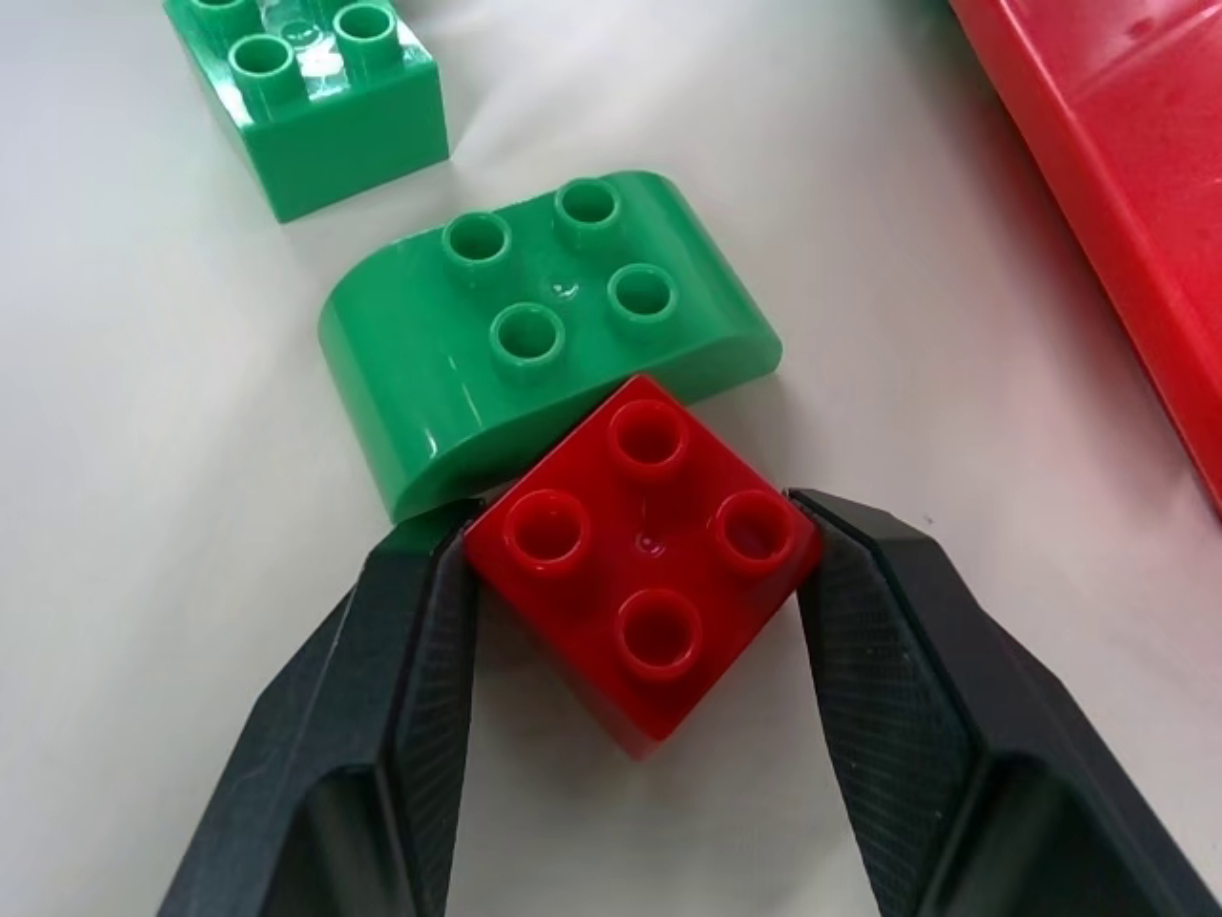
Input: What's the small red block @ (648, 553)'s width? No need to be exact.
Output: roughly 0.03 m
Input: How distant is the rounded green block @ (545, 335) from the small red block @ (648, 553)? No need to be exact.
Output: roughly 0.03 m
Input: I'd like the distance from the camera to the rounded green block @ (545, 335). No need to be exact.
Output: roughly 0.09 m
